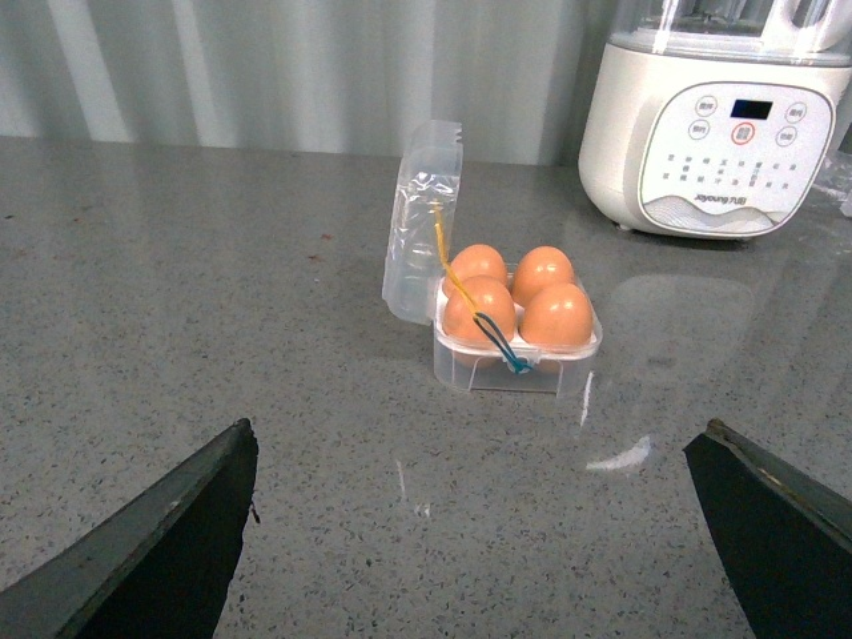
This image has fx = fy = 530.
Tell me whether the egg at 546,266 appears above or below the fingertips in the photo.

Above

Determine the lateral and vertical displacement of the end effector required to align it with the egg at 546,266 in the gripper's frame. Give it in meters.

Right by 0.069 m, then down by 0.067 m

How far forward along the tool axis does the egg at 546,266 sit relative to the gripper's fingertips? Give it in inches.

9.3 in

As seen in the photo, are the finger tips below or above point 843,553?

Above

